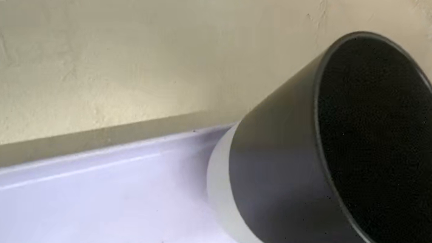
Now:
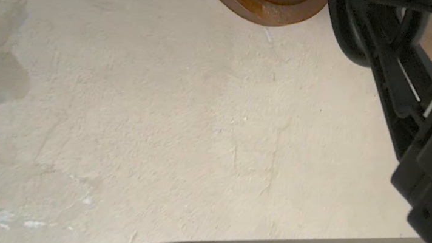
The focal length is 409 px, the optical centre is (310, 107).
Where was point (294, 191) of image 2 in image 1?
[115, 69]
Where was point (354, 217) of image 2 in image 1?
[222, 83]
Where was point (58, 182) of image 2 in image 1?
out of view
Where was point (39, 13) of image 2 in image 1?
out of view
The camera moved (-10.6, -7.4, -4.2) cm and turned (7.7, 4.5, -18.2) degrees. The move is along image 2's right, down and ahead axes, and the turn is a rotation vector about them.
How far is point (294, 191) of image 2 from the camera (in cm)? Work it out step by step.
In image 1: (115, 69)
Lens distortion: small, but non-square pixels can throw off triangulation
Estimated depth ~ 25.8 cm
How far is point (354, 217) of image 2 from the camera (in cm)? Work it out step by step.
In image 1: (222, 83)
Lens distortion: small, but non-square pixels can throw off triangulation
Estimated depth ~ 29.7 cm
